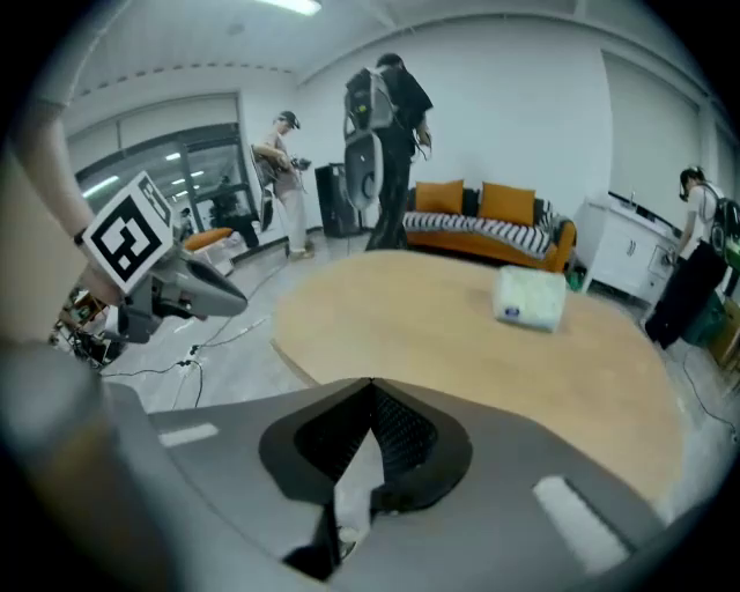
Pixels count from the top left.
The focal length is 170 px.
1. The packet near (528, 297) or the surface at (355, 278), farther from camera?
the surface at (355, 278)
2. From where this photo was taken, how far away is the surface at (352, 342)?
0.281 m
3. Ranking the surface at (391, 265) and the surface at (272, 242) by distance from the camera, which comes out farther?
the surface at (272, 242)
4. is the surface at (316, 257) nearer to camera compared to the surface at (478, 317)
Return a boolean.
false
